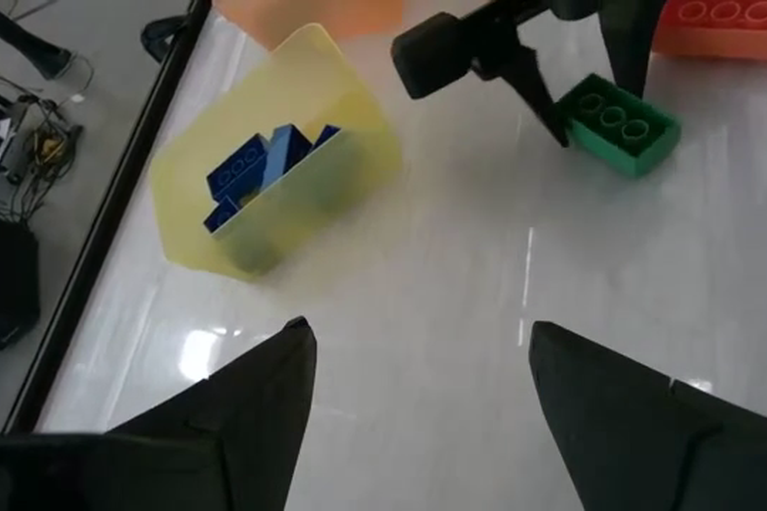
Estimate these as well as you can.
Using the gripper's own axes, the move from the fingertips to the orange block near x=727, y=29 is 17.3 centimetres right, 8.8 centimetres up and 17.5 centimetres forward.
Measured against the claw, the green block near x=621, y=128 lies right.
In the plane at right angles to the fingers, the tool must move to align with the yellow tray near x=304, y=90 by 7.9 centimetres left and 5.8 centimetres up.
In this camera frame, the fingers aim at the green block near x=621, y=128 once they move up.
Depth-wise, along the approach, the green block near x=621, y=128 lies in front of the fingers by 16.8 centimetres.
